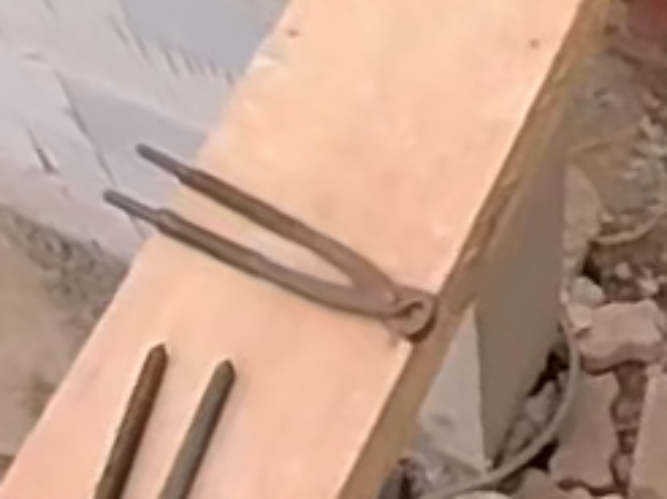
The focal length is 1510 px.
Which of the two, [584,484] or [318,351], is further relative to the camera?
[584,484]

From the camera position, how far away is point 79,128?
2.390 metres

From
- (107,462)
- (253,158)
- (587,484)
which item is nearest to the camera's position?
(107,462)

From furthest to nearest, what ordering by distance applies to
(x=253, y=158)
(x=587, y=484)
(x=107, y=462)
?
(x=587, y=484) → (x=253, y=158) → (x=107, y=462)

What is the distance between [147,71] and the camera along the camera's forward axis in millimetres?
2077

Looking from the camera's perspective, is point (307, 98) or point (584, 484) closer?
point (307, 98)

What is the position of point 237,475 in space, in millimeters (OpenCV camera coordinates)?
(-54, 128, 855)

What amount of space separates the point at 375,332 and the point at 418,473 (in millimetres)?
1980

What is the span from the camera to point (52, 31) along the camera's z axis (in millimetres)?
2148

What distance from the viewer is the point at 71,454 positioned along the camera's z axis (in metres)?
0.878

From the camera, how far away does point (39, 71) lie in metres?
2.295

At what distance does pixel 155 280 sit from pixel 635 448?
2.037 meters

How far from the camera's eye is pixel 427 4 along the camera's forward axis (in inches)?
39.40

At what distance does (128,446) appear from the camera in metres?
0.873

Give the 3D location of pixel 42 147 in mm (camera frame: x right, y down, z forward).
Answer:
(-491, -170, 2608)

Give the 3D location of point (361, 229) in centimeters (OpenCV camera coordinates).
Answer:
(1.8, -1.2, 92.6)

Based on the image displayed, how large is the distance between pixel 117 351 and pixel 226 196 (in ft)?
0.401

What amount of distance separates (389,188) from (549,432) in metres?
2.050

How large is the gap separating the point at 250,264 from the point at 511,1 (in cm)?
24.8

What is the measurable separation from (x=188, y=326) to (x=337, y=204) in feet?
0.398

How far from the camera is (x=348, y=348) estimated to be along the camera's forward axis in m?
0.882

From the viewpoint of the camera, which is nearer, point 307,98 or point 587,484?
point 307,98

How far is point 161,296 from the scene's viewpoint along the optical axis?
90.9 cm
